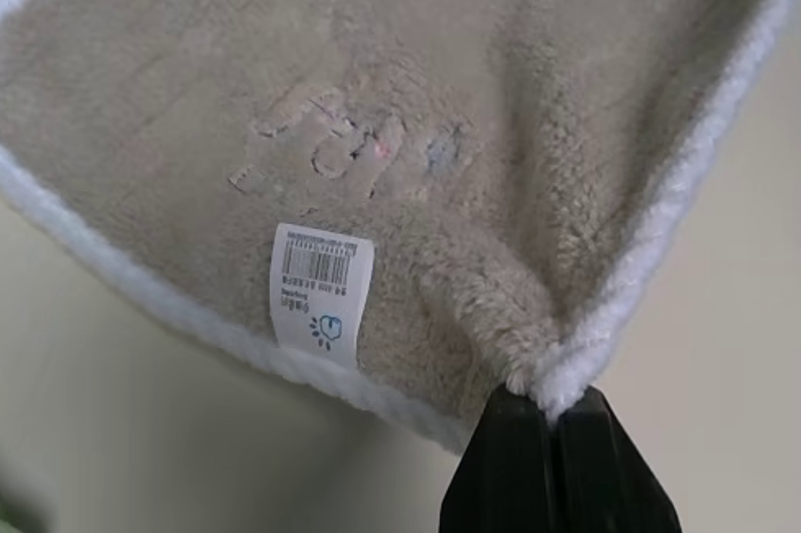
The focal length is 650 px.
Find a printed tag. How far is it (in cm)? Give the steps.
Location: (319, 300)
Endpoints: (307, 352), (327, 231)
Size in pixels = sqrt((327 - 307)^2 + (352 - 231)^2) = 123 px
Physical size ≈ 3.0 cm
Depth = focal length * physical size / size in pixels = 650 * 3.0 / 123 = 15.9 cm
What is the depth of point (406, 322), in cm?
14.8
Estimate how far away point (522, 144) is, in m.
0.170
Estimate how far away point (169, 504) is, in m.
0.190
